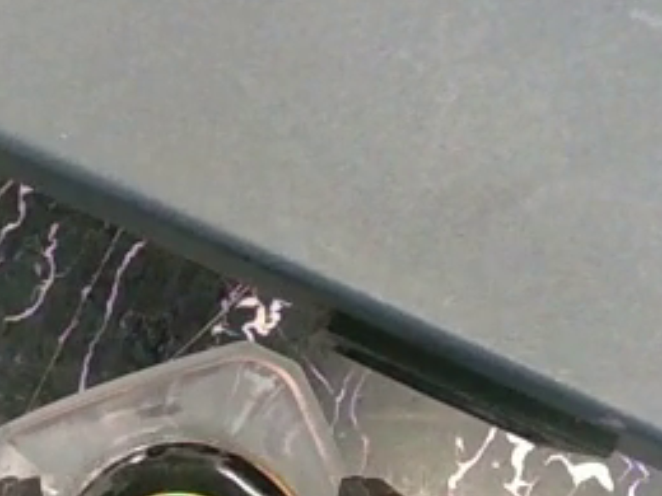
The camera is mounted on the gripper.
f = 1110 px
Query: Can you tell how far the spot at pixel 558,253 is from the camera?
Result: 10.0 cm
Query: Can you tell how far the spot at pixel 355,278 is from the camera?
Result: 9.9 cm
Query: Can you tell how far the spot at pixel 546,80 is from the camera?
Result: 10.3 cm
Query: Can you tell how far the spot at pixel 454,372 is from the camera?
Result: 10.6 cm
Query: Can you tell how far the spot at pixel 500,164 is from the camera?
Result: 10.1 cm
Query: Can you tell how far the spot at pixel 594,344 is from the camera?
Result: 10.0 cm
